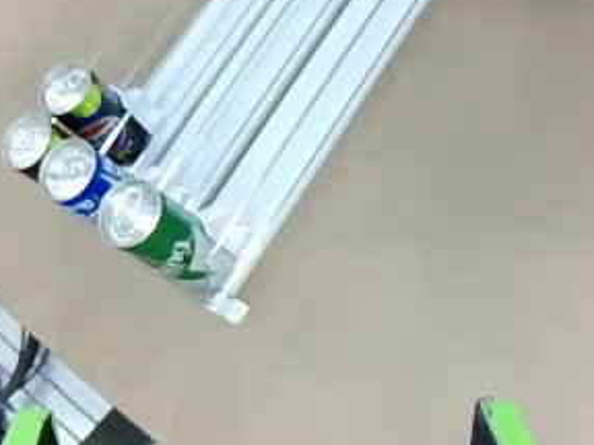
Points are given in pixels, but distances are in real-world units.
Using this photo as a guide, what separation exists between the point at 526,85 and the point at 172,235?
1.034ft

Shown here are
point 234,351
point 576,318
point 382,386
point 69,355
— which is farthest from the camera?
point 69,355

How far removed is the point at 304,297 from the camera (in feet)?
1.991

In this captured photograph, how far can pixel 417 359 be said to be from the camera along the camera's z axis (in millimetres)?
560

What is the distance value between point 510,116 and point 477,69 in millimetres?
54

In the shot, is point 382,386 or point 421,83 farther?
point 421,83

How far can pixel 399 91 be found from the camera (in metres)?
0.638

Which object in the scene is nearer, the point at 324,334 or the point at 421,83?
the point at 324,334

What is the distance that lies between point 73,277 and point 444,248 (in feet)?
1.141

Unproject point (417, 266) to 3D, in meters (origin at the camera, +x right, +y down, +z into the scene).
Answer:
(0.095, 0.035, 0.584)

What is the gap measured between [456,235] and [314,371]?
0.154 metres

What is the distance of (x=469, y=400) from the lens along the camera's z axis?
0.537 m

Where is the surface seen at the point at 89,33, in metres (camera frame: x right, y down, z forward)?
(-0.230, -0.208, 0.795)

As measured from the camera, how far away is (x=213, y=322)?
62.7 centimetres

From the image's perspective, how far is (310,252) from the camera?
0.617m

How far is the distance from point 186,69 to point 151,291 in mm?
221

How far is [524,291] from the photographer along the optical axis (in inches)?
21.61

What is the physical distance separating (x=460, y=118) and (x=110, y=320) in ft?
1.168

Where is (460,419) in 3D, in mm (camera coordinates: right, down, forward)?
(121, 146, 534)

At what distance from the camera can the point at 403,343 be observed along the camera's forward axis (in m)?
0.568

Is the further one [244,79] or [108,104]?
[244,79]

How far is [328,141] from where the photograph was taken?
0.639 metres

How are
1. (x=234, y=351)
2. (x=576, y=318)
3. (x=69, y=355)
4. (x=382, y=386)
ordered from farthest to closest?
(x=69, y=355), (x=234, y=351), (x=382, y=386), (x=576, y=318)
